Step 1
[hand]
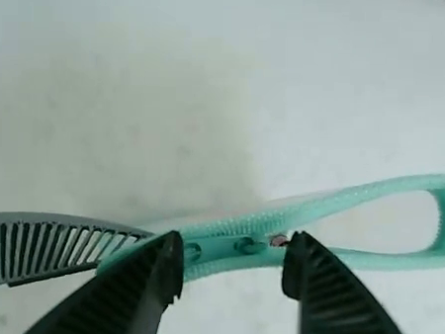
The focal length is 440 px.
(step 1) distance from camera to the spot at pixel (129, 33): 14 inches
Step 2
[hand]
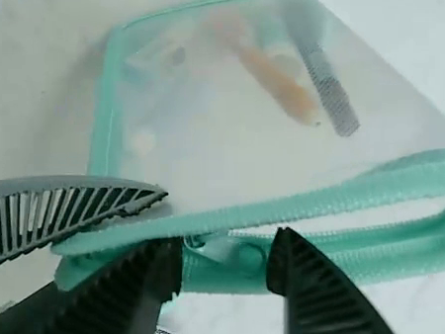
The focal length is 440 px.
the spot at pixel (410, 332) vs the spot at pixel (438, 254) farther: The spot at pixel (410, 332)
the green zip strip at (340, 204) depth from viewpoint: 5 inches
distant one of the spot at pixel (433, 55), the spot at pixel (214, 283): The spot at pixel (433, 55)
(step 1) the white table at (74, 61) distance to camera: 13 inches
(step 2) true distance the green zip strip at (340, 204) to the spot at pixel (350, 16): 7 inches
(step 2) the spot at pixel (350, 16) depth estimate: 10 inches
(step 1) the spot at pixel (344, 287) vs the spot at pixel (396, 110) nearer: The spot at pixel (344, 287)
